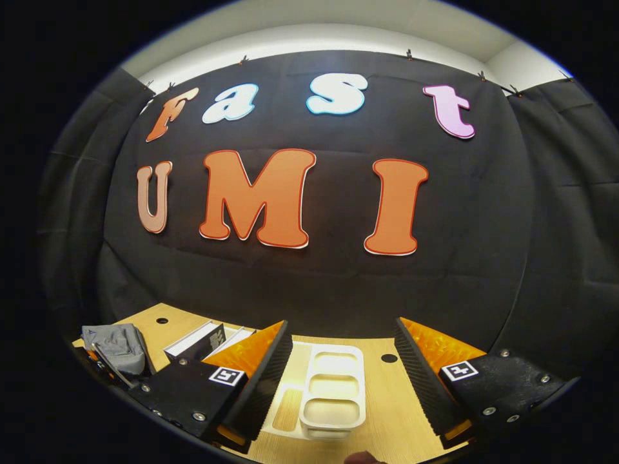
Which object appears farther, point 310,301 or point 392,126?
point 310,301

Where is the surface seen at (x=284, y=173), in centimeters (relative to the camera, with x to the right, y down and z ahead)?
(-7.3, -18.7, 56.5)

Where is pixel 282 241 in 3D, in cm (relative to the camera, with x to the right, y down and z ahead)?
(-7.9, 3.3, 60.3)

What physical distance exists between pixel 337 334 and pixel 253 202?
22.81 inches

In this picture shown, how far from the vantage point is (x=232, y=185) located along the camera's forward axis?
1.939 feet

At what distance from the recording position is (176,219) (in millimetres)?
643

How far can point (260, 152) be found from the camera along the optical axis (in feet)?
1.880

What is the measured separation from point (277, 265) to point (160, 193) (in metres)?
0.554

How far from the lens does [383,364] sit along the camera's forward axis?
1.629ft

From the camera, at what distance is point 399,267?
0.579m

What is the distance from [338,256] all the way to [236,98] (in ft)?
2.454

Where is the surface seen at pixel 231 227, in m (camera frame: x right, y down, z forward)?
(-0.246, -0.016, 0.618)

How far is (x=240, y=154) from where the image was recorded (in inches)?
22.95

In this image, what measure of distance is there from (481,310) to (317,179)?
829 mm

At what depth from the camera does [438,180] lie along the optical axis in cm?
51.6

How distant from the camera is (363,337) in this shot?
0.649m

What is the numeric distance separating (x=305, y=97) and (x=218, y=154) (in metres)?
0.347

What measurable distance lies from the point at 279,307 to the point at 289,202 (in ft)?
1.299

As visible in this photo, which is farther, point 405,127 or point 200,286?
point 200,286

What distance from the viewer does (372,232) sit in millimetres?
567
